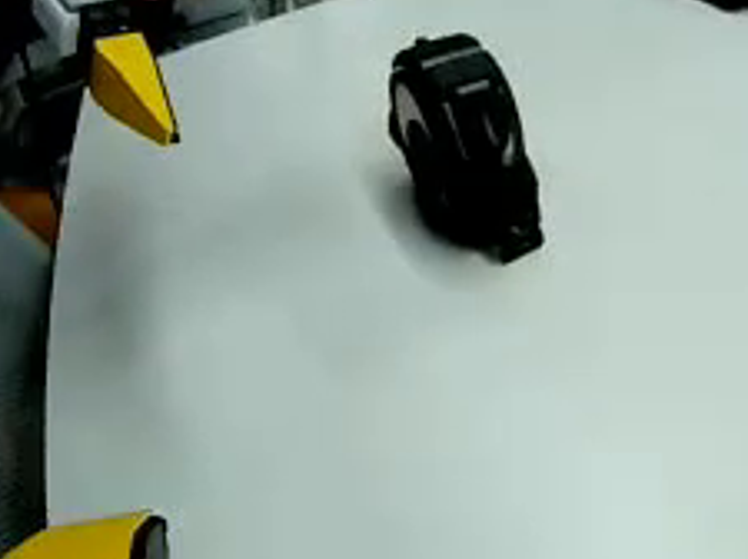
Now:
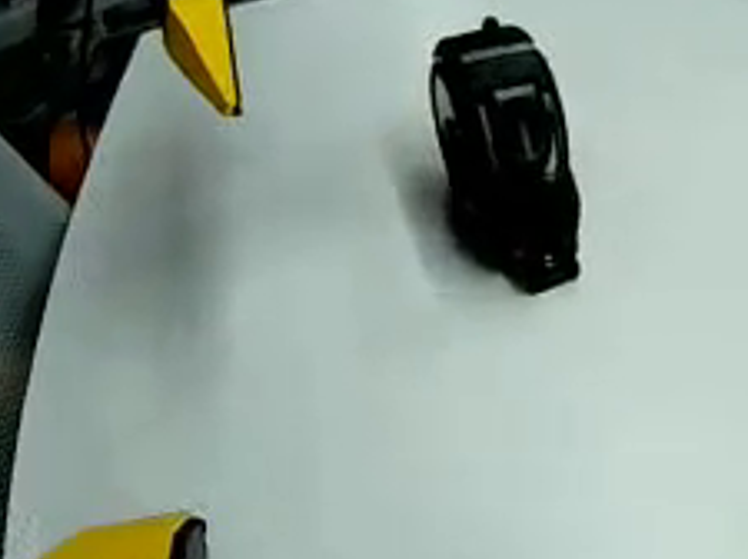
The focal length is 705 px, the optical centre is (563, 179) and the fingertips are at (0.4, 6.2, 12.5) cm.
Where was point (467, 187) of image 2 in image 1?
[436, 181]
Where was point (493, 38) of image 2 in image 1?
[445, 45]
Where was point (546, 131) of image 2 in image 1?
[505, 119]
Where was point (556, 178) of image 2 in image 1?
[514, 161]
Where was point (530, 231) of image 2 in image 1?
[499, 211]
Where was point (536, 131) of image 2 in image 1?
[497, 119]
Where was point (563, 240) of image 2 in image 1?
[527, 213]
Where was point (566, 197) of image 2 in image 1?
[525, 177]
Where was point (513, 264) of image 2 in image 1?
[489, 237]
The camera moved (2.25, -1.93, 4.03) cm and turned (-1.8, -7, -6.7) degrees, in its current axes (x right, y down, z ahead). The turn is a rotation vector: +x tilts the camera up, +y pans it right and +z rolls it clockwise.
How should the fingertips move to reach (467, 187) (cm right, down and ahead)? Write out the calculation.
Same point in image 1: (436, 181)
Lens distortion: small
Corrected for the turn = (436, 181) rotated by (1.8, 7, 6.7) degrees = (525, 149)
Disparity in x = 525 - 467 = 58 px
Pixels from centre = 525 - 563 = -38 px
Depth = (focal length · move right - pixels from centre · move ahead) / disparity = (705 · 2.25 - (-38) · 4.03) / 58 = (1586.25 - (-153.14)) / 58 = 1739.39 / 58 = 30.0 cm
Right of the camera = (x - centre x) · depth / focal length = (467 - 563) · 30.0 / 705 = -4.1 cm
Down from the camera = (y - centre y) · depth / focal length = (187 - 179) · 30.0 / 705 = 0.3 cm
Offset = (right, down, depth) - fingertips = (-4.1, 0.3, 30.0) - (0.4, 6.2, 12.5) = (-4.5, -5.9, 17.5) cm
Between the fingers? no
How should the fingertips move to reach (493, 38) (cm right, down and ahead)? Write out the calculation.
Same point in image 1: (445, 45)
Lens distortion: small
Corrected for the turn = (445, 45) rotated by (1.8, 7, 6.7) degrees = (549, 16)
Disparity in x = 549 - 493 = 56 px
Pixels from centre = 549 - 563 = -14 px
Depth = (focal length · move right - pixels from centre · move ahead) / disparity = (705 · 2.25 - (-14) · 4.03) / 56 = (1586.25 - (-56.42)) / 56 = 1642.67 / 56 = 29.3 cm
Right of the camera = (x - centre x) · depth / focal length = (493 - 563) · 29.3 / 705 = -2.9 cm
Down from the camera = (y - centre y) · depth / focal length = (38 - 179) · 29.3 / 705 = -5.9 cm
Offset = (right, down, depth) - fingertips = (-2.9, -5.9, 29.3) - (0.4, 6.2, 12.5) = (-3.3, -12.1, 16.8) cm
Between the fingers? no
